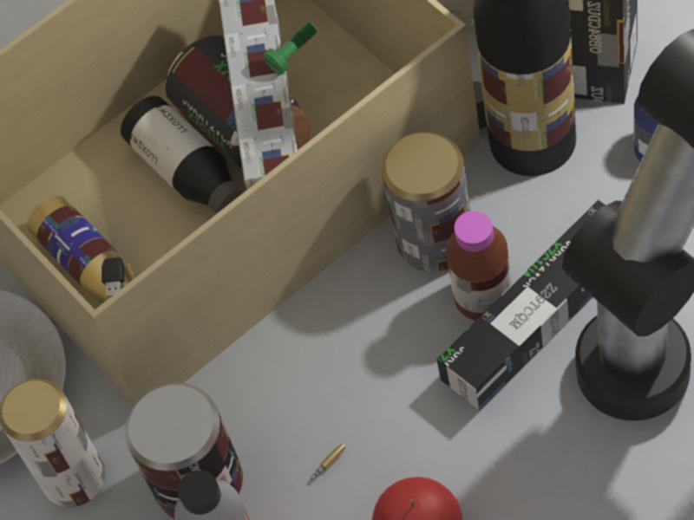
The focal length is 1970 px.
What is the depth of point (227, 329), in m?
1.636
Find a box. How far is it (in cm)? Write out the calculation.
Position in the image: (258, 87)
Opposite edges: (233, 94), (288, 87)
Span in pixels = sqrt((288 - 233)**2 + (94 - 87)**2) = 55 px
True span ~ 4.6 cm
Depth = focal length * true span / span in pixels = 1970 * 4.6 / 55 = 164.8 cm
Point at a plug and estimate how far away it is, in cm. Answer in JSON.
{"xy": [113, 275], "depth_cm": 164.3}
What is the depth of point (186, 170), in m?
1.691
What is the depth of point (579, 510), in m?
1.540
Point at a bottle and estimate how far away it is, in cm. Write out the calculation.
Position in the image: (75, 244)
Opposite edges: (61, 265), (96, 231)
Span in pixels = sqrt((96 - 61)**2 + (265 - 231)**2) = 49 px
True span ~ 4.1 cm
Depth = focal length * true span / span in pixels = 1970 * 4.1 / 49 = 164.8 cm
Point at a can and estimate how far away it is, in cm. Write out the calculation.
Position in the image: (179, 440)
Opposite edges: (137, 466), (225, 428)
Span in pixels = sqrt((225 - 137)**2 + (466 - 428)**2) = 96 px
True span ~ 7.2 cm
Depth = focal length * true span / span in pixels = 1970 * 7.2 / 96 = 147.8 cm
